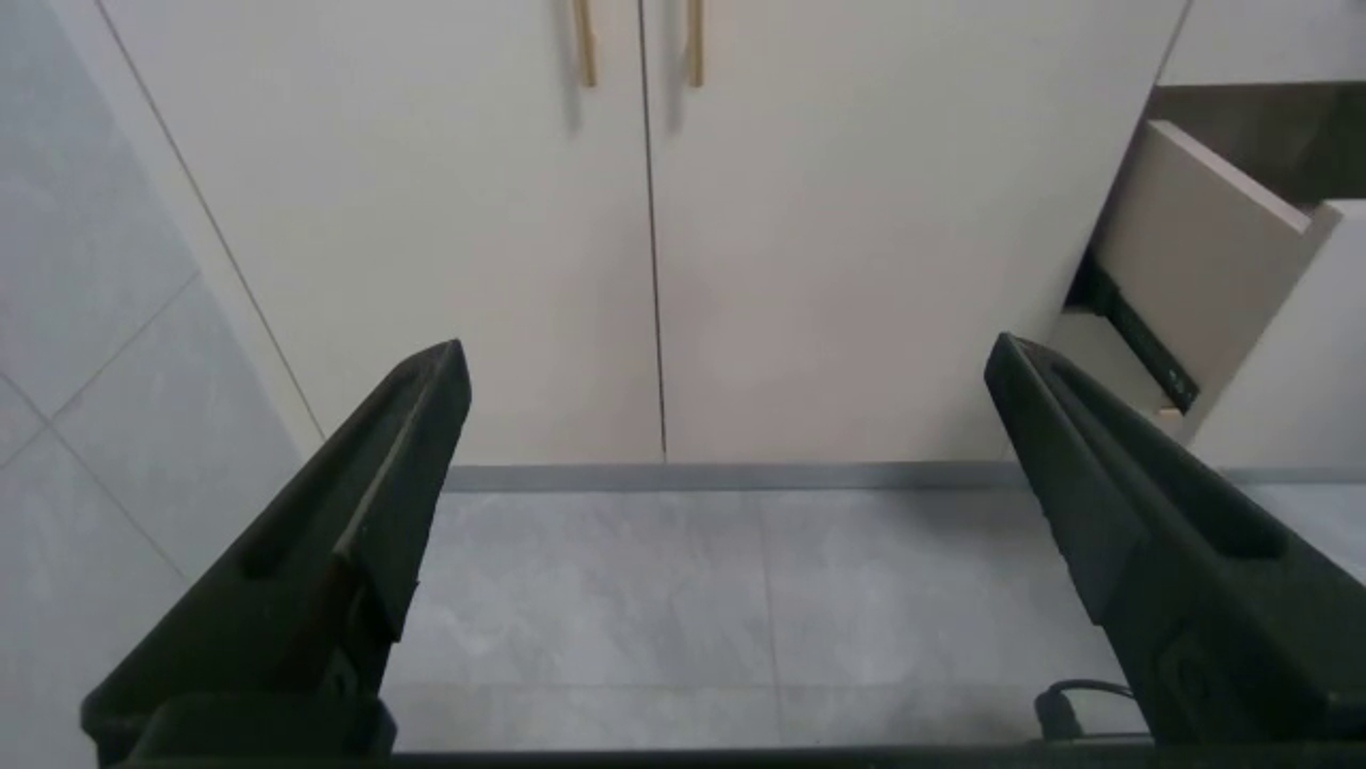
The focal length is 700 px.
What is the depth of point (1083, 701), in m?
0.773
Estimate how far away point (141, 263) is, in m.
0.591
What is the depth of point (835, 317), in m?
0.732
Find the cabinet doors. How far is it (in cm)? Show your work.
Position in the image: (812, 214)
Edges: (656, 230), (1089, 230)
Apparent size = 1089 − 656 = 433 px
Real size ≈ 41.0 cm
Depth = focal length × real size ÷ apparent size = 700 × 41.0 ÷ 433 = 66.3 cm
